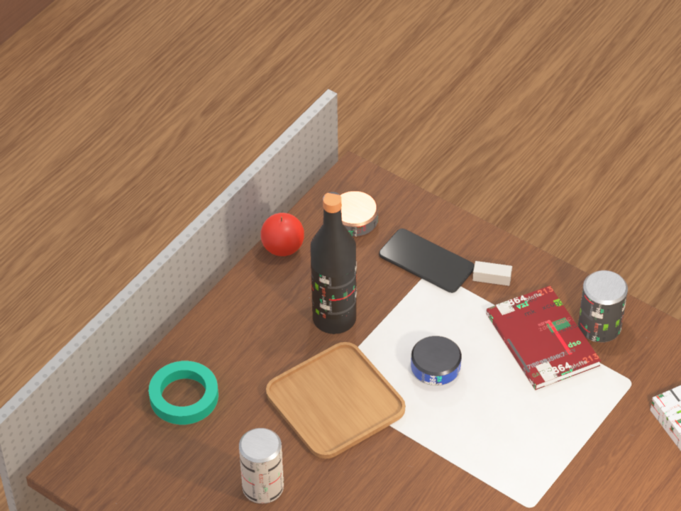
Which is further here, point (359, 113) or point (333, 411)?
point (359, 113)

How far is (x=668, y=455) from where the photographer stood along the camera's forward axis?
3.105m

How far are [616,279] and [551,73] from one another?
1487 millimetres

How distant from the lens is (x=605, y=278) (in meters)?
3.207

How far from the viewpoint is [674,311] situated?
412.6cm

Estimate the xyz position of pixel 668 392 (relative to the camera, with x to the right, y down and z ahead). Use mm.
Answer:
(539, 224, 3143)

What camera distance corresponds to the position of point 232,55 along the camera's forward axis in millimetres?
4664

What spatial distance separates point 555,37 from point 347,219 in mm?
1471

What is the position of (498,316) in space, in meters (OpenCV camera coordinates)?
(0.270, 0.104, 3.278)

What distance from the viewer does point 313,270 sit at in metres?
3.178

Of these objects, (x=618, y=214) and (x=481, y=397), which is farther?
(x=618, y=214)

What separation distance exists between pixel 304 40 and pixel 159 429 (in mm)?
1760

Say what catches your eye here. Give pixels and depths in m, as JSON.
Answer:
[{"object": "can", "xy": [435, 360], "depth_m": 3.190}]

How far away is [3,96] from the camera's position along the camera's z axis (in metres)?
4.578

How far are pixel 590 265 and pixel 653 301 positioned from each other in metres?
0.164

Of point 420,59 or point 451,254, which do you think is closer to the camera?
point 451,254

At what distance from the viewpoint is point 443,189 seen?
4368 mm

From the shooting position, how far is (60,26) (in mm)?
4736
